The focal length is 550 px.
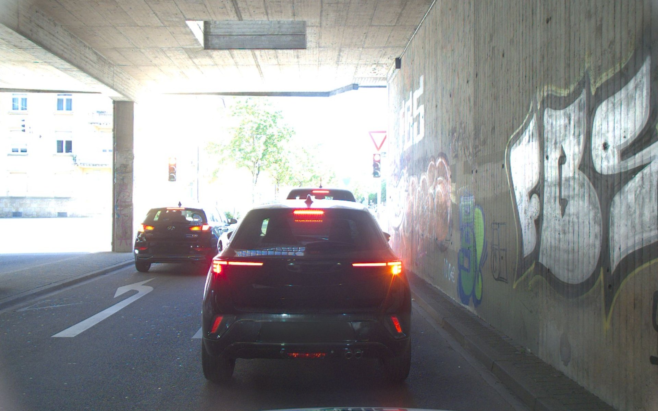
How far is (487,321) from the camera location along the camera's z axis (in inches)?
268

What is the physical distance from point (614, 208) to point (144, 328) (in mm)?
5287

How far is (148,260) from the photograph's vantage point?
37.5 ft

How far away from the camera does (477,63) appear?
7378mm

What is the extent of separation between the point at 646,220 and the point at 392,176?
11381 millimetres

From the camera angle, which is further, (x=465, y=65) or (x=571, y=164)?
(x=465, y=65)

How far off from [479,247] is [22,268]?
10.4 metres

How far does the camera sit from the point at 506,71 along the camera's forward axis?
628cm

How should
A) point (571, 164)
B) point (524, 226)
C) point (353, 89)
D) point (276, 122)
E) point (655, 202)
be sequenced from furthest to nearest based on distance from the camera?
point (276, 122) → point (353, 89) → point (524, 226) → point (571, 164) → point (655, 202)

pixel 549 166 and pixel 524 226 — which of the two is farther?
pixel 524 226

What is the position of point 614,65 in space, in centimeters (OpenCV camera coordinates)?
(207, -97, 409)

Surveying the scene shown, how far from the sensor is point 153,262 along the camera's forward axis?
12033mm

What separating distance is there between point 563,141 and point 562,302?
53.7 inches

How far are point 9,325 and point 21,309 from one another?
1036 mm

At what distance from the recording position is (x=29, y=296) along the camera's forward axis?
27.7ft

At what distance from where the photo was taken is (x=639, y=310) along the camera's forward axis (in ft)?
12.3

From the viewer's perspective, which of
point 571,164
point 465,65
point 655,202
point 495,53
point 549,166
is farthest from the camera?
point 465,65

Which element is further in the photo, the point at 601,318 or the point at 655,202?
the point at 601,318

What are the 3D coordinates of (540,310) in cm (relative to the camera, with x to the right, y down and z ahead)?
(201, 100, 538)

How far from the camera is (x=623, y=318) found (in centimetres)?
395

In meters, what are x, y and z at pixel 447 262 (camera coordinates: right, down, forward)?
(1.84, 0.93, 9.05)

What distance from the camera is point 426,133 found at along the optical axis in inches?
422

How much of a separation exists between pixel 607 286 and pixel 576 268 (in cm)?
48
